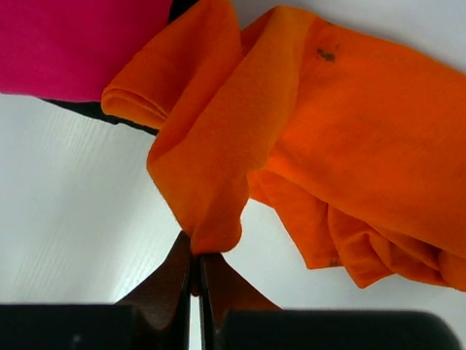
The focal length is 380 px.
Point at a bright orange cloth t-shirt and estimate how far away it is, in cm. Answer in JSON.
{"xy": [377, 150], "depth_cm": 26.3}
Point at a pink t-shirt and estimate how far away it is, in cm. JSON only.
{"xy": [44, 26], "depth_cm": 17.3}
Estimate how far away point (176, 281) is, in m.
0.096
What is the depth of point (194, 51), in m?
0.184
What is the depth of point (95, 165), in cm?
31.7
